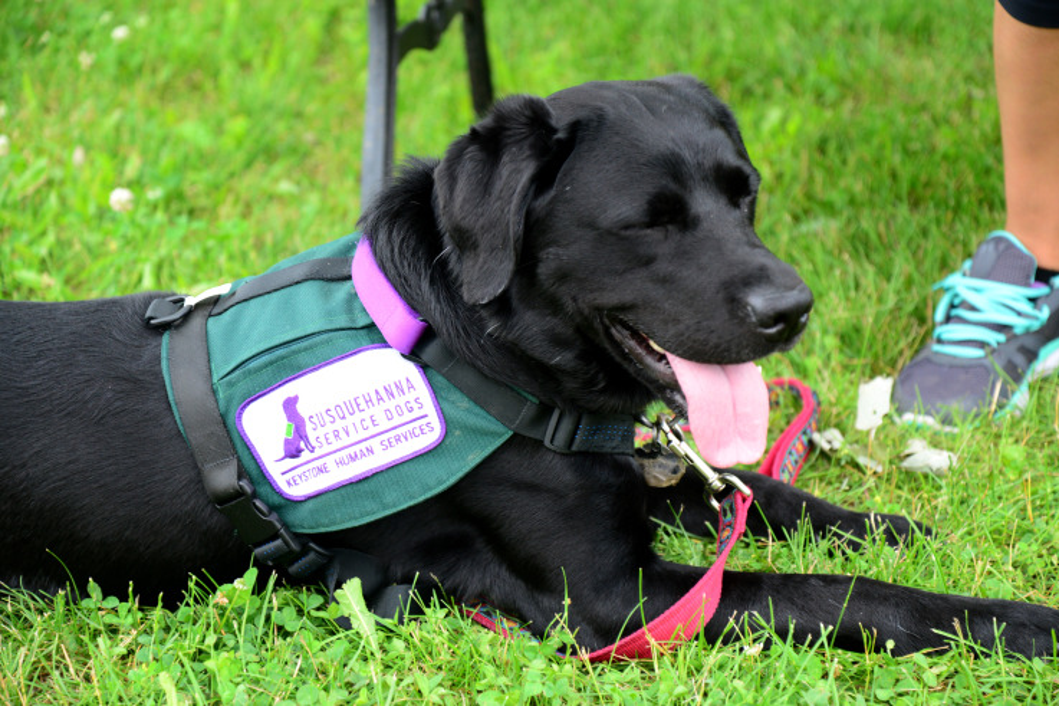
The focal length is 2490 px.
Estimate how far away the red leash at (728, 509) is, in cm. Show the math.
Endpoints: (495, 632), (813, 391)
Actual size ~ 25.7 cm
Apparent size = sqrt((813 - 495)**2 + (632 - 391)**2) = 399 px
Distance = focal length * actual size / apparent size = 2490 * 25.7 / 399 = 160.4 cm
